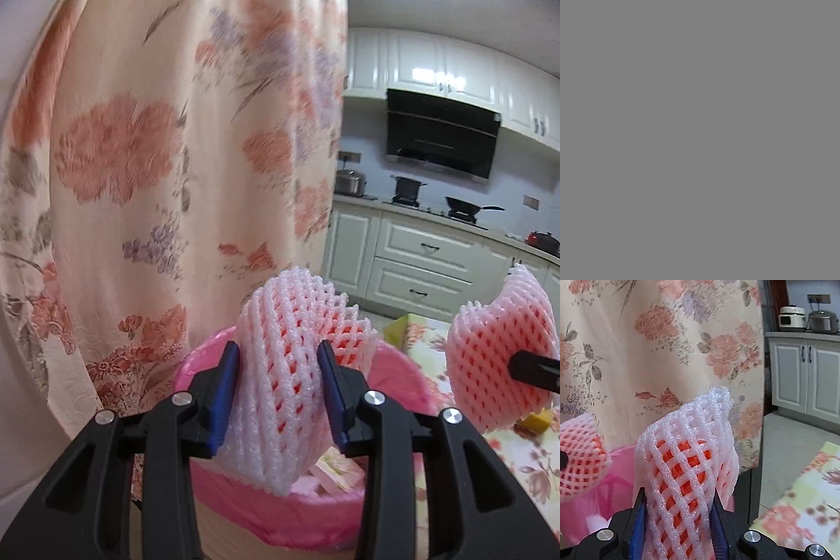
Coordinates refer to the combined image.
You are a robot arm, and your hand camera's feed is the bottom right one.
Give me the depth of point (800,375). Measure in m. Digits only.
1.674

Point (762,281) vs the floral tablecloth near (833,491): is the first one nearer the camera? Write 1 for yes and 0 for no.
0

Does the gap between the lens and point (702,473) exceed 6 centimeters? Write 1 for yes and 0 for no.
1

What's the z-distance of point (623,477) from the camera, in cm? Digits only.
34.9

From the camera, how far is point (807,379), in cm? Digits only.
163.2

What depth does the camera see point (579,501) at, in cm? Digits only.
27.5

